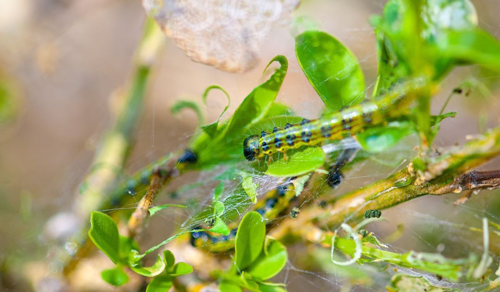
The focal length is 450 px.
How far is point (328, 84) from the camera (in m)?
0.068
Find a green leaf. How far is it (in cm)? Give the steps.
Location: (239, 121)
Edges: (202, 165), (287, 61)
Size in the image = sqrt((287 - 202)^2 + (165 - 61)^2) = 134 px
True size: about 2.2 cm
Distance = focal length * true size / size in the image = 450 * 2.2 / 134 = 7.4 cm
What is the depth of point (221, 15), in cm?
9.0
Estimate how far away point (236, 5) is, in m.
0.089
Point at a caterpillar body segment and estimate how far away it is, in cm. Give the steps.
Location: (330, 125)
Edges: (243, 153), (420, 85)
Size in the image = sqrt((420 - 243)^2 + (153 - 85)^2) = 190 px
True size: about 3.0 cm
Distance = focal length * true size / size in the image = 450 * 3.0 / 190 = 7.1 cm
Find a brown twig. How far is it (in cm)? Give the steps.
Location: (150, 196)
Edges: (128, 235), (172, 159)
Size in the image = sqrt((172 - 128)^2 + (235 - 159)^2) = 88 px
True size: about 1.5 cm
Distance = focal length * true size / size in the image = 450 * 1.5 / 88 = 7.7 cm
